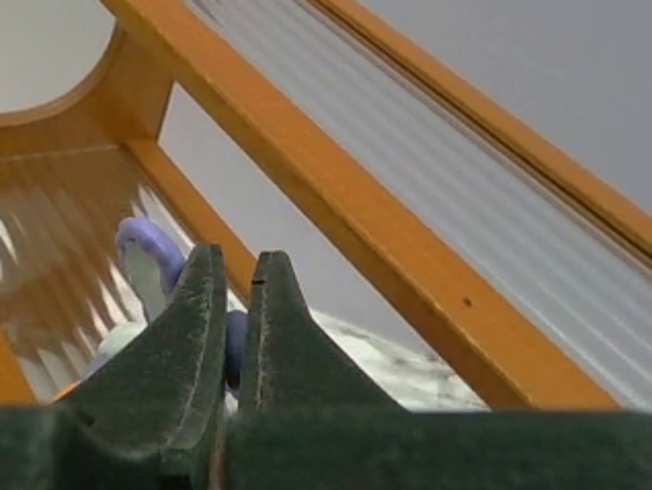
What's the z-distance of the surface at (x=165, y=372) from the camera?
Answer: Approximately 9.1 centimetres
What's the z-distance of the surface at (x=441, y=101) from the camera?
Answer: Approximately 26.6 centimetres
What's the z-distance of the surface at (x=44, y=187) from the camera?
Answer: Approximately 38.7 centimetres
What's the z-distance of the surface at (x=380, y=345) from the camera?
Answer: Approximately 62.1 centimetres
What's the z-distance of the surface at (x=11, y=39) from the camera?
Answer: Approximately 56.1 centimetres
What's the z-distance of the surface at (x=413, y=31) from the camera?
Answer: Approximately 50.5 centimetres
